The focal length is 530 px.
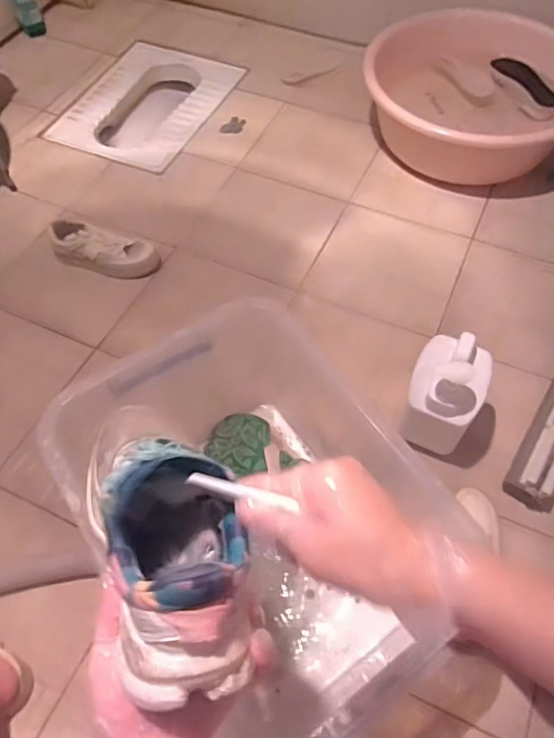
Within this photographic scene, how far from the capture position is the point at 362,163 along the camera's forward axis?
129.0 cm

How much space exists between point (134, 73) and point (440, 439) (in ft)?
4.454

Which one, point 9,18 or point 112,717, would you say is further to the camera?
point 9,18

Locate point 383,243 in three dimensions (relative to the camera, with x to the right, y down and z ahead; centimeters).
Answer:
(24.1, -28.4, 119.5)

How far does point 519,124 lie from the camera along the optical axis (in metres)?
1.299

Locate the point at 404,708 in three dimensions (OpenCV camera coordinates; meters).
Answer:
(0.177, 0.472, 0.735)

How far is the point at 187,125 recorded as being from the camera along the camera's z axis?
1.431 meters

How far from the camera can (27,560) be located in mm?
899

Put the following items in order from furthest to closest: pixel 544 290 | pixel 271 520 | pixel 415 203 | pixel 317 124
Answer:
1. pixel 317 124
2. pixel 415 203
3. pixel 544 290
4. pixel 271 520

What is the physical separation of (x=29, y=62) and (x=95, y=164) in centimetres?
51.6

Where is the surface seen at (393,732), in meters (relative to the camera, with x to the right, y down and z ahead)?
(0.159, 0.495, 0.721)

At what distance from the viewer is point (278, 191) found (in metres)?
1.265

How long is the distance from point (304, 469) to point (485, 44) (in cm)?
141.5

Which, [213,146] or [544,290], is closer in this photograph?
[544,290]

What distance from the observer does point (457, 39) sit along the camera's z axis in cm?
132.7

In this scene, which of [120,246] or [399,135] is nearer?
[120,246]

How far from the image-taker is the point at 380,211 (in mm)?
1239

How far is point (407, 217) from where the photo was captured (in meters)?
1.232

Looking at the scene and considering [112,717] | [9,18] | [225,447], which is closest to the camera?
[112,717]

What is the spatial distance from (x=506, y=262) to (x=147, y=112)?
3.561 ft

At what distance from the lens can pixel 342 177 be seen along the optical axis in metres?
1.268

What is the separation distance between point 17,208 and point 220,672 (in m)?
1.259

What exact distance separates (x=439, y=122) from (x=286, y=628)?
120.7 cm
